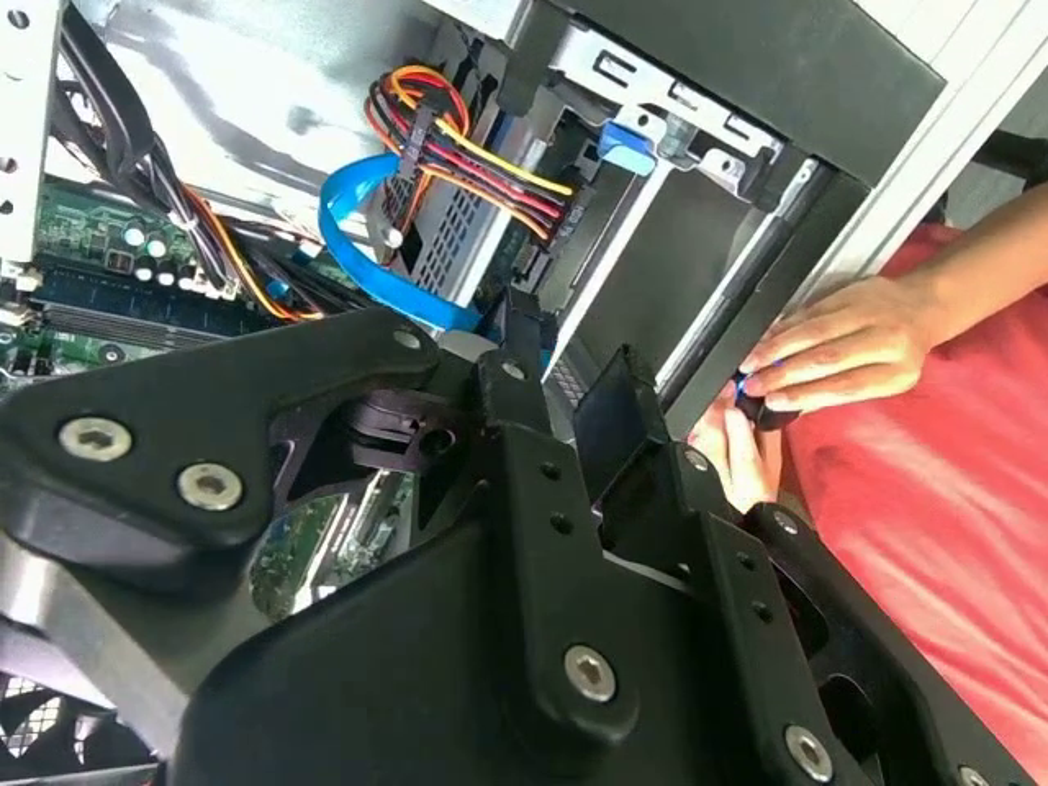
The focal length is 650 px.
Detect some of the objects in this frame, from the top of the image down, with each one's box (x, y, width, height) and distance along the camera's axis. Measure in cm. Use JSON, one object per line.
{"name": "multicolored wire bundle", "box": [365, 66, 208, 175], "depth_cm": 18.4}
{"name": "blue flat cable", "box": [319, 154, 161, 178], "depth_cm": 17.6}
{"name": "green circuit board", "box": [38, 180, 155, 93], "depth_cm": 28.3}
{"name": "green circuit board", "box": [0, 328, 157, 68], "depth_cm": 31.1}
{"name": "black computer fan", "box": [0, 688, 154, 95], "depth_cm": 32.0}

